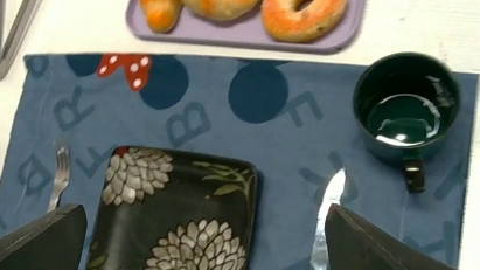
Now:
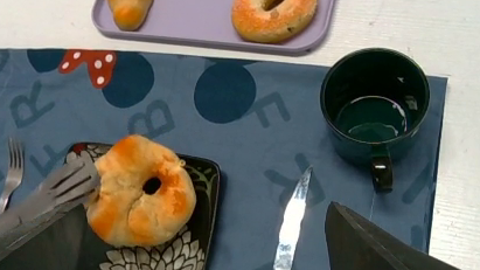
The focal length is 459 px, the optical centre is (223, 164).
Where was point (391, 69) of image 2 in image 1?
[422, 71]
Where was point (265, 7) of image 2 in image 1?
[295, 7]
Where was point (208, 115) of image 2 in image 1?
[243, 115]
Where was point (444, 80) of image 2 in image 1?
[476, 76]
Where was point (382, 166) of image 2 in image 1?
[414, 169]
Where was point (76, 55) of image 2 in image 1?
[113, 59]
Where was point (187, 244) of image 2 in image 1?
[228, 241]
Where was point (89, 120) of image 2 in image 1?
[128, 123]
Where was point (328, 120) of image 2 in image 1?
[360, 122]
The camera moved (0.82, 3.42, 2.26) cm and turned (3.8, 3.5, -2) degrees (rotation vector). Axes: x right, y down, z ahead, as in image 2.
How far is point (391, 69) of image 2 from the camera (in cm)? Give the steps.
Same point in image 1: (422, 71)
Lens distortion: small
With the camera's turn undone = (422, 71) rotated by (-3.8, -3.5, 2) degrees = (390, 110)
Disparity in y = 110 - 69 = 41 px
Pixels from centre = 110 - 164 = -54 px
Depth = (focal length * move down - pixels from centre * move ahead) / disparity = (459 * 3.42 - (-54) * 2.26) / 41 = (1569.78 - (-122.04)) / 41 = 1691.82 / 41 = 41.3 cm
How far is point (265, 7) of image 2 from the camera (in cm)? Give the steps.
Same point in image 1: (295, 7)
Lens distortion: small
With the camera's turn undone = (295, 7) rotated by (-3.8, -3.5, 2) degrees = (270, 43)
Disparity in y = 43 - 7 = 36 px
Pixels from centre = 43 - 164 = -121 px
Depth = (focal length * move down - pixels from centre * move ahead) / disparity = (459 * 3.42 - (-121) * 2.26) / 36 = (1569.78 - (-273.46)) / 36 = 1843.24 / 36 = 51.2 cm
